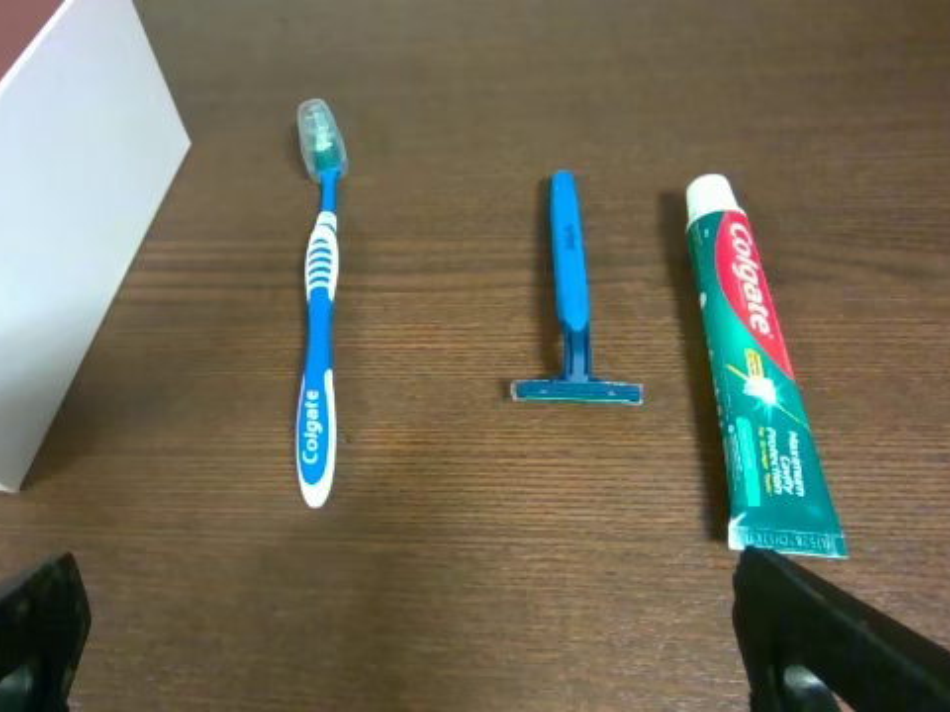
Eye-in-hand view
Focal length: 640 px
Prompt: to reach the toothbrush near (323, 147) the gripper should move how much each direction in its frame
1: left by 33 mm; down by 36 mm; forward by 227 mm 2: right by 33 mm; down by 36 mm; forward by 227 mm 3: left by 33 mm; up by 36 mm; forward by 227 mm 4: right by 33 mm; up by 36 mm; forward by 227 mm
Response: 3

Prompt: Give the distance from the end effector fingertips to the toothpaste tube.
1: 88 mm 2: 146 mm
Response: 2

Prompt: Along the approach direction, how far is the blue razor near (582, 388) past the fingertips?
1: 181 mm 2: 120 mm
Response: 2

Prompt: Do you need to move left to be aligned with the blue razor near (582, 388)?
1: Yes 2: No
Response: 2

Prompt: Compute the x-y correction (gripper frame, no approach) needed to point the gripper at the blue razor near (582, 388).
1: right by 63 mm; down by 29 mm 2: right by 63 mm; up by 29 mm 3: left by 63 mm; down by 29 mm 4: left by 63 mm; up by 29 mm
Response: 1

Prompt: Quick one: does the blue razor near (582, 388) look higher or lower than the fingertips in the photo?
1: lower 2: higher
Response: 2

